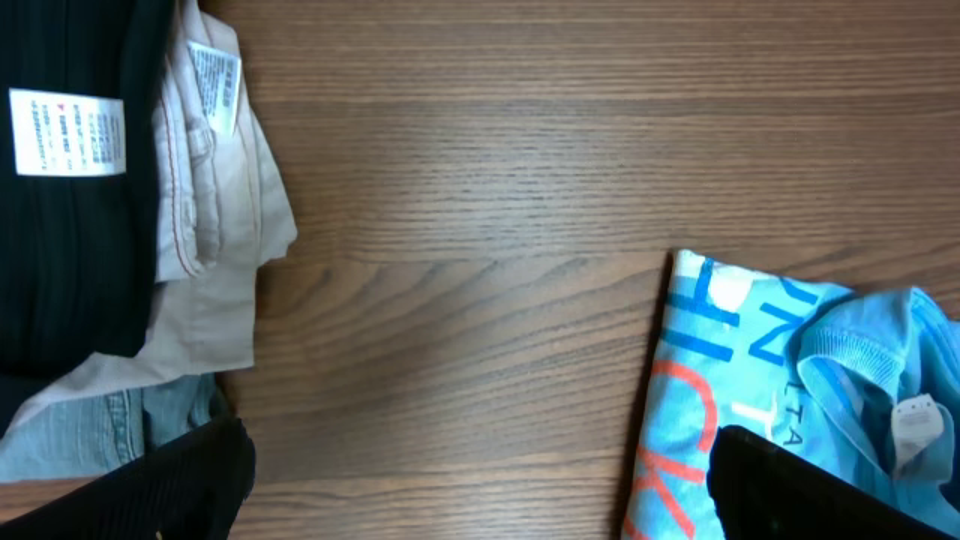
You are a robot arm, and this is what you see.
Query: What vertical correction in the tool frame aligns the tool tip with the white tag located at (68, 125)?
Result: Up: 46 mm.
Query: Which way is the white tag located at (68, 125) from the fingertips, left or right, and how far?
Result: Left: 135 mm.
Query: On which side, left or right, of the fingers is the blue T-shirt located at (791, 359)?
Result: Right.
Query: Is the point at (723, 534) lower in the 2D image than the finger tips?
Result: Yes.
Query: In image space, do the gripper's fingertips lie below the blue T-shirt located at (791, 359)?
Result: Yes.
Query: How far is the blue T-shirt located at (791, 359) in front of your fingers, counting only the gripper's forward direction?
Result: Approx. 166 mm.
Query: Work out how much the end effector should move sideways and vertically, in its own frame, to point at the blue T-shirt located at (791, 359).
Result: Right: 185 mm, down: 102 mm.
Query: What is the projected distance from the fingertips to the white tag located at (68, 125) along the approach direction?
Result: Approx. 92 mm.
